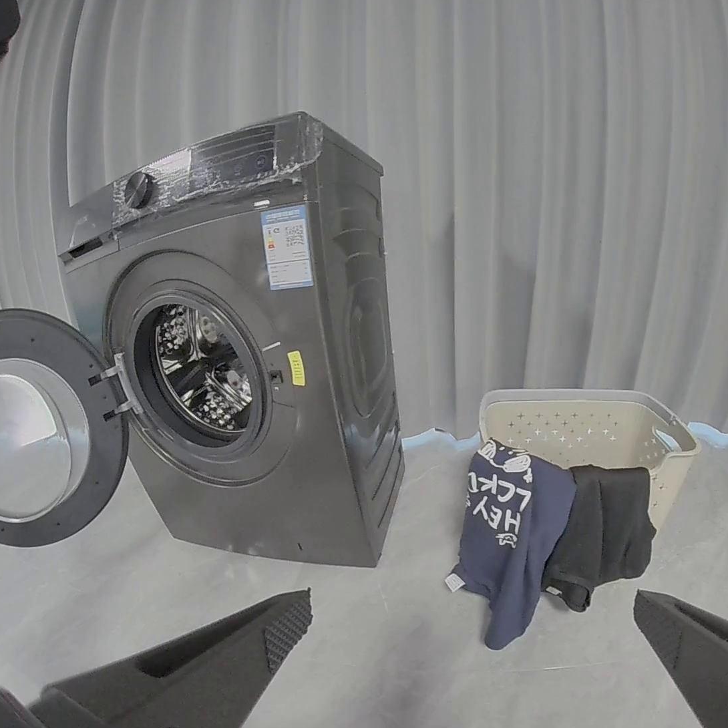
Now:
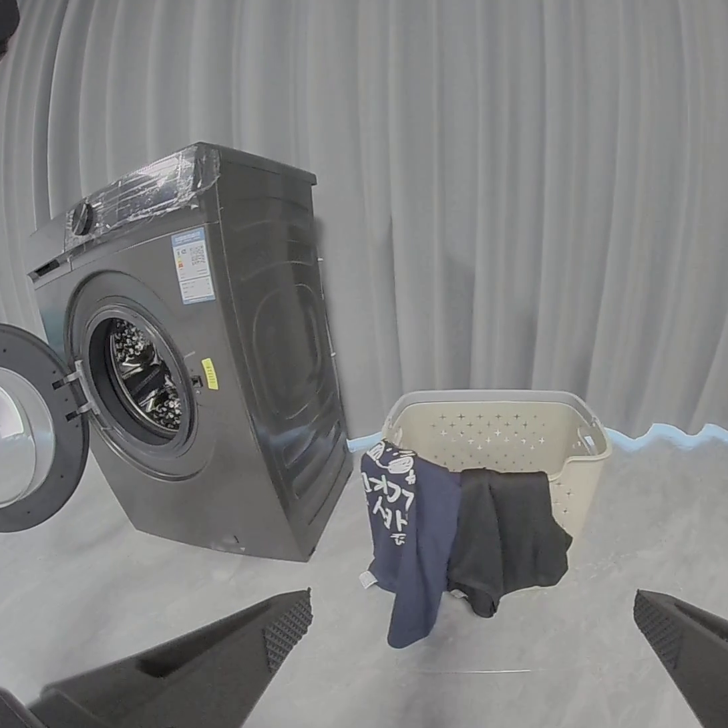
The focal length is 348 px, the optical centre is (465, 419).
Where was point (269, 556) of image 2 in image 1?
[335, 563]
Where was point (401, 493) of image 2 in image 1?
[516, 492]
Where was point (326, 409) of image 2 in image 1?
[389, 409]
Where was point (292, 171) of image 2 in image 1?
[367, 159]
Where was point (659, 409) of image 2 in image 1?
[696, 408]
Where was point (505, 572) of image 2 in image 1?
[602, 566]
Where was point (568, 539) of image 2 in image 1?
[653, 533]
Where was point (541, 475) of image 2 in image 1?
[643, 471]
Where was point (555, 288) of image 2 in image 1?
[610, 291]
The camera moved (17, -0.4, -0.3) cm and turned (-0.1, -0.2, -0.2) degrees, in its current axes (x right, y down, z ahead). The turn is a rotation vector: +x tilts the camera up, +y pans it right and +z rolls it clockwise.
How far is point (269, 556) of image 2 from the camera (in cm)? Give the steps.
In image 1: (335, 563)
Lens distortion: too large to triangulate
Depth ≈ 71.7 cm
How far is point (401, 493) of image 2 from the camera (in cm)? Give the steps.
In image 1: (516, 492)
Lens distortion: small
Without the rotation = (516, 492) rotated by (0.1, 0.2, 0.2) degrees = (517, 492)
Shift in x = 517 - 401 = 116 px
Pixels from centre = 517 - 465 = 52 px
Depth = (focal length × move right - pixels from centre × move ahead) / shift = (348 × 17 - 52 × (-0.3)) / 116 = (5916 - (-15.6)) / 116 = 5931.6 / 116 = 51.1 cm
